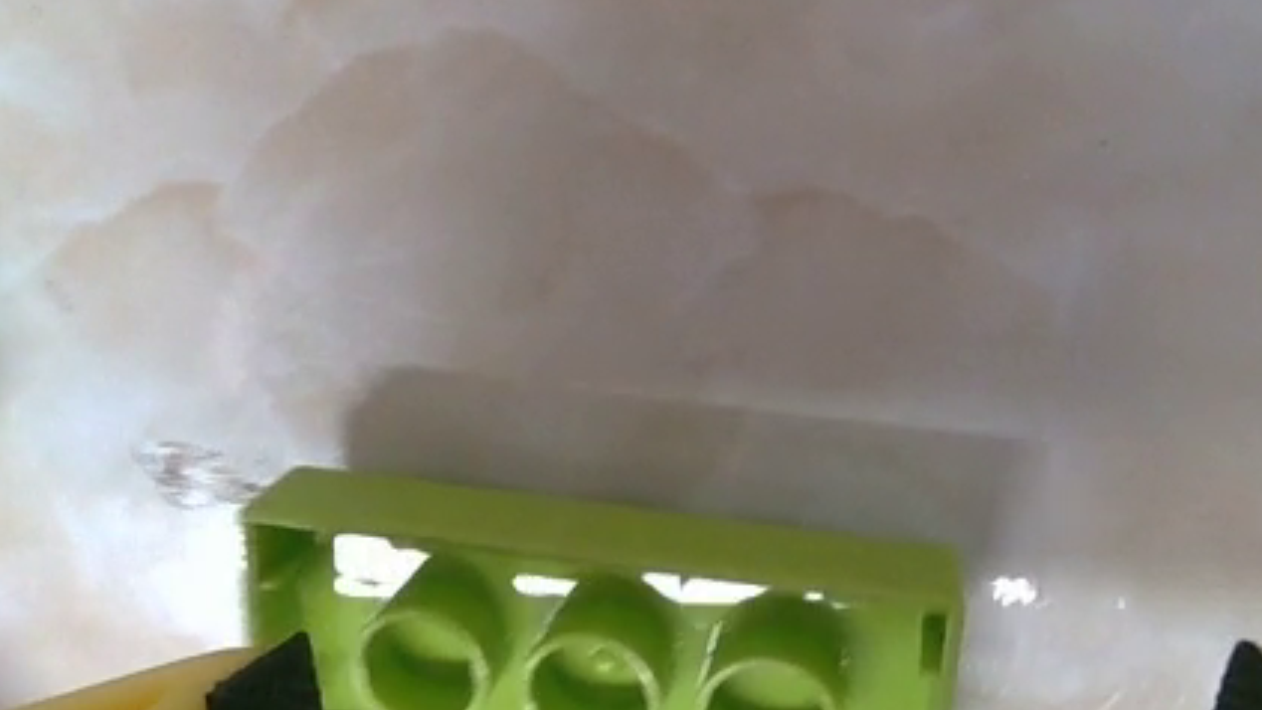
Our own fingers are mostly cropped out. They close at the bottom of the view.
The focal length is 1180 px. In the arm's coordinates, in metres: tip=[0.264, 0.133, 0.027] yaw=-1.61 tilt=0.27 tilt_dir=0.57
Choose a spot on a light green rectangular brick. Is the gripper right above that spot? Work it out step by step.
Light green rectangular brick: at (592, 681)
Where the gripper would land: (781, 636)
Offset right in the picture ~ -0.019 m
Offset up in the picture ~ -0.009 m
Picture right, in the arm's axes = (cos(yaw), sin(yaw)) = (cos(-1.61), sin(-1.61)) = (-0.039, -0.999)
Picture up, in the arm's axes = (-sin(yaw), cos(yaw)) = (0.999, -0.039)
Move = offset right * picture right + offset up * picture up = -0.019 * (-0.039, -0.999) + (-0.009) * (0.999, -0.039) = (-0.008, 0.019) m
New position = tip + move = (0.264, 0.133) + (-0.008, 0.019) = (0.256, 0.152) m
Length of the move = sqrt((-0.008)**2 + 0.019**2) = 0.021 m
Lined up (within 0.02 m)? 0.021 >= 0.02, so no
